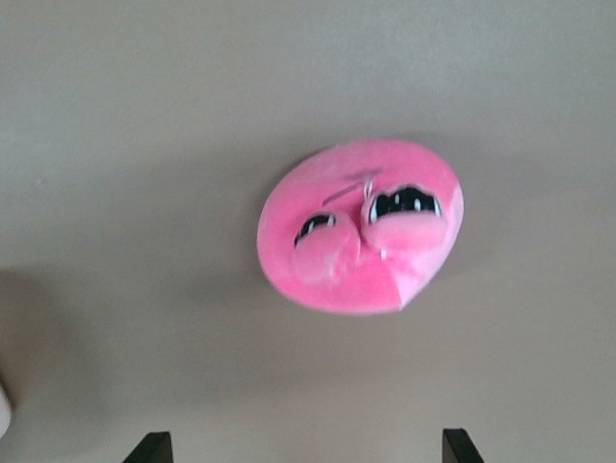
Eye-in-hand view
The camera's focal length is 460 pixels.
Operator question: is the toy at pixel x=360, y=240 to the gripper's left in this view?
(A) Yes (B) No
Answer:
B
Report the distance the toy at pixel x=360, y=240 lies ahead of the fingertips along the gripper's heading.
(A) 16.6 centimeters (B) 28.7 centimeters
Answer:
A
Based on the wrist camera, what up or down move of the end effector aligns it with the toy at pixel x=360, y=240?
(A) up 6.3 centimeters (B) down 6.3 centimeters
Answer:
A
